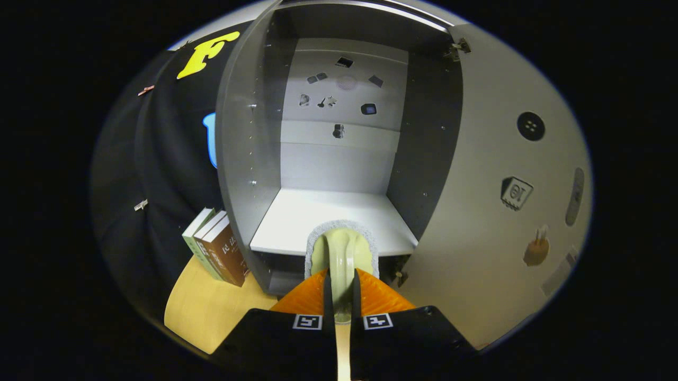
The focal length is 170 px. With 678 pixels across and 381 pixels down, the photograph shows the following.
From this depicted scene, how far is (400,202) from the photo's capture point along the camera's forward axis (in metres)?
0.456

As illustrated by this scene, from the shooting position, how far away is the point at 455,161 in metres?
0.231

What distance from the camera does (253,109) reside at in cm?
22.9

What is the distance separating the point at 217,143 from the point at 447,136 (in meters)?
0.361

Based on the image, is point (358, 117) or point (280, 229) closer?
point (280, 229)

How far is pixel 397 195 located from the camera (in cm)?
48.4

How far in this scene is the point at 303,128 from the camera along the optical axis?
0.442m

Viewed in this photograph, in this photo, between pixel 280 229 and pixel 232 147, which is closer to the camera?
pixel 232 147

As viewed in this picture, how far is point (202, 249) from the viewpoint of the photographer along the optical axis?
32.0 cm

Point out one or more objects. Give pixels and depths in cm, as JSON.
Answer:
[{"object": "open cabinet", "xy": [328, 211], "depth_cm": 42.5}, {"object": "pale brush", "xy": [342, 254], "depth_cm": 14.1}]

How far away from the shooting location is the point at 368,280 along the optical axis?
11.9 cm

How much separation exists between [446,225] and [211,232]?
19.96 inches

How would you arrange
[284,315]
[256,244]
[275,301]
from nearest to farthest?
[284,315], [256,244], [275,301]

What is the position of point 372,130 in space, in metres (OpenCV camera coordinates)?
(0.082, -0.219, 0.461)

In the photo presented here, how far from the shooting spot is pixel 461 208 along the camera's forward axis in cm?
21.3

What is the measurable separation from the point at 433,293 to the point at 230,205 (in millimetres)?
373

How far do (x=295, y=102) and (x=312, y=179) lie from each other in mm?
270

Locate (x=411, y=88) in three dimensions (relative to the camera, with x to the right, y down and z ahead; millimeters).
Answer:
(188, -349, 363)
